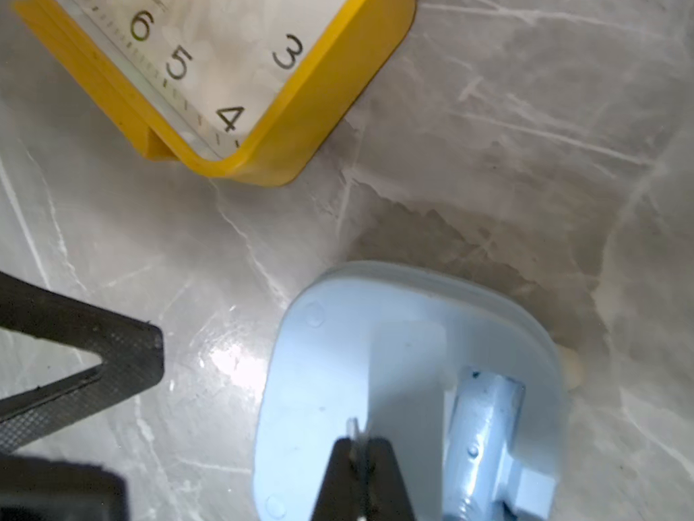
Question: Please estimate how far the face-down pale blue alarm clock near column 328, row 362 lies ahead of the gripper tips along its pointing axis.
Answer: About 4.2 centimetres

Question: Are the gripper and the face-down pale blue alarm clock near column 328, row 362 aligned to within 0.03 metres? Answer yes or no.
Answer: Yes

